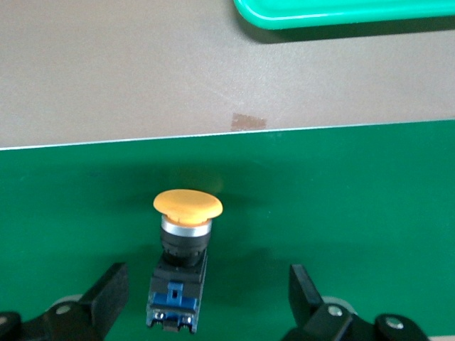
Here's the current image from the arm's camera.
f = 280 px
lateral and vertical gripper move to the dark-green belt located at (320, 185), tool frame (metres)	right 0.068, up 0.050
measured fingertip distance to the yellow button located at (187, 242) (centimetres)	2.8
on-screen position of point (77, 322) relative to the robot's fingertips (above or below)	below
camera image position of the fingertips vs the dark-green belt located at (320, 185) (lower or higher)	lower
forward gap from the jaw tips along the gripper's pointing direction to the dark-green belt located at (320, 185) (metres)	0.015
